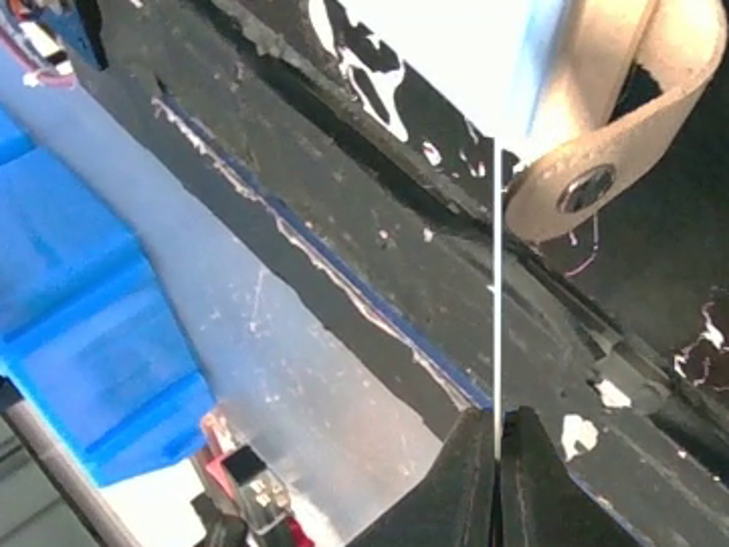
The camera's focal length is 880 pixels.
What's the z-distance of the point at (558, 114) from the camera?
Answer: About 6.8 in.
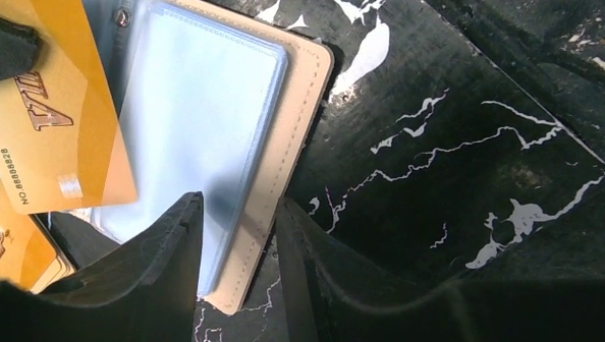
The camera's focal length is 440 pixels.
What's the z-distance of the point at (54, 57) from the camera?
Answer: About 5.5 in.
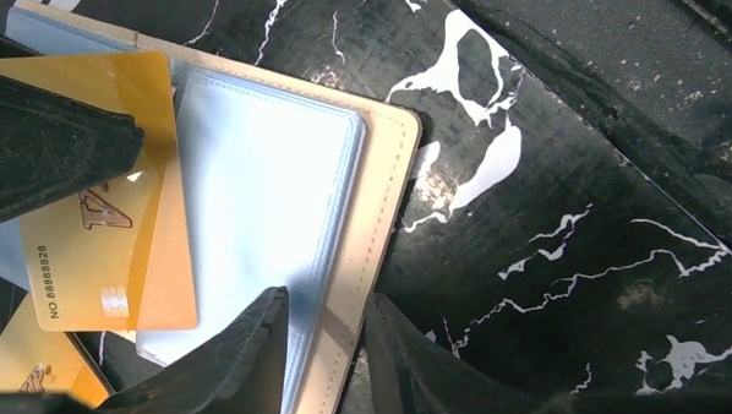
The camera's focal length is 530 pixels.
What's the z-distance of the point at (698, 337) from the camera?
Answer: About 4.9 in.
